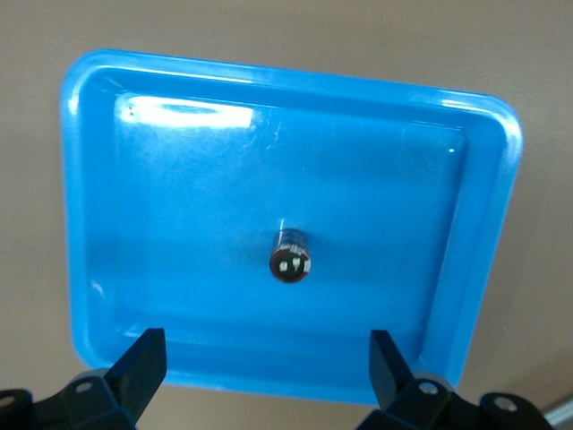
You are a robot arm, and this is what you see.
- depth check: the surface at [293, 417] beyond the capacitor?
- Yes
